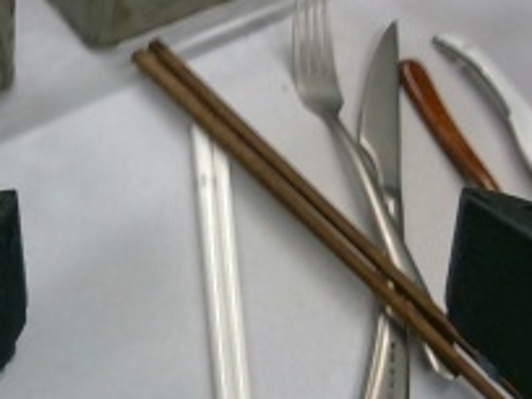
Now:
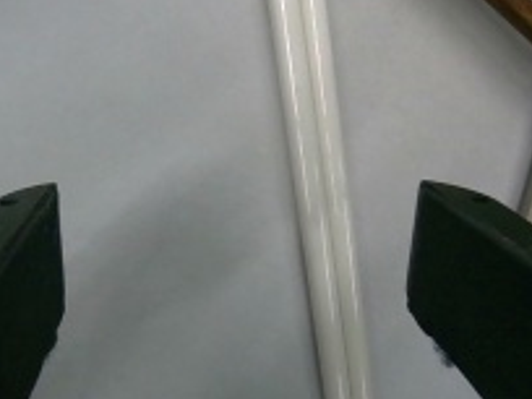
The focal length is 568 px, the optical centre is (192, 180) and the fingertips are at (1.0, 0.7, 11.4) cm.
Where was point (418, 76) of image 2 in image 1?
[293, 293]
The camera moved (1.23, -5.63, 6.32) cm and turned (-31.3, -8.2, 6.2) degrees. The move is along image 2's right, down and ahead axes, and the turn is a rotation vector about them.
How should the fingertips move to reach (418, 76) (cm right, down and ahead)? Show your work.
Match in image 1: (293, 293)
Lens distortion: small
With the camera's turn undone = (293, 293) rotated by (31.3, 8.2, -6.2) degrees = (384, -47)
Parallax in y = -47 - 76 = -123 px
Pixels from centre = -47 - 180 = -227 px
Depth = (focal length * move down - pixels from centre * move ahead) / parallax = (568 * (-5.63) - (-227) * 6.32) / (-123) = (-3197.84 - (-1434.64)) / (-123) = -1763.2 / (-123) = 14.3 cm
Right of the camera = (x - centre x) * depth / focal length = (418 - 192) * 14.3 / 568 = 5.7 cm
Down from the camera = (y - centre y) * depth / focal length = (76 - 180) * 14.3 / 568 = -2.6 cm
From the fingertips = (right, down, depth) - fingertips = (5.7, -2.6, 14.3) - (1.0, 0.7, 11.4) = (4.7, -3.3, 2.9) cm
Between the fingers? no
